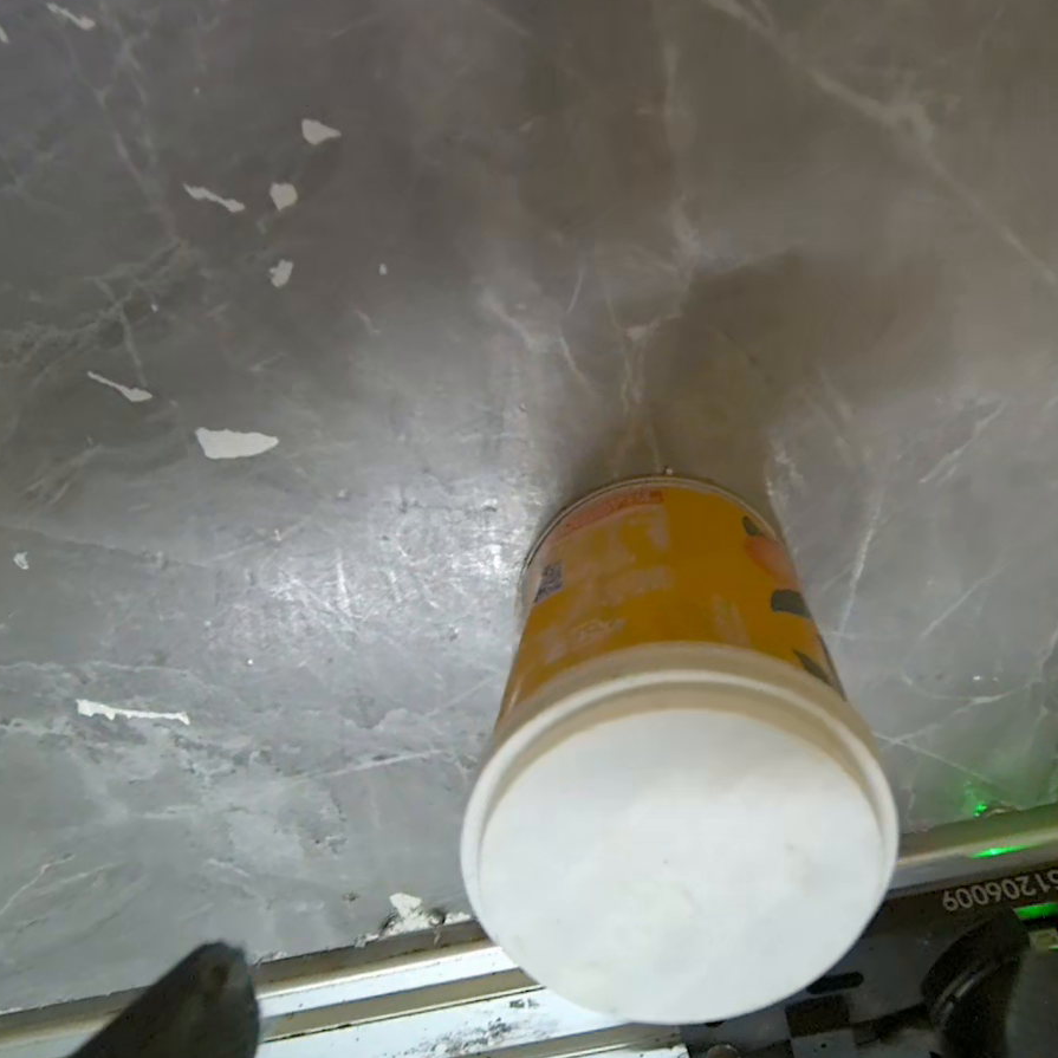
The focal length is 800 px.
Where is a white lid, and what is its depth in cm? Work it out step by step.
Position in the image: (677, 838)
Edge pixels: (497, 940), (866, 744)
Apparent size = sqrt((866 - 497)^2 + (940 - 744)^2) = 418 px
Physical size: about 6.5 cm
Depth = focal length * physical size / apparent size = 800 * 6.5 / 418 = 12.4 cm
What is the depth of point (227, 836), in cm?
21.5
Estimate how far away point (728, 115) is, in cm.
15.0
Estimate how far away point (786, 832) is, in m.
0.12
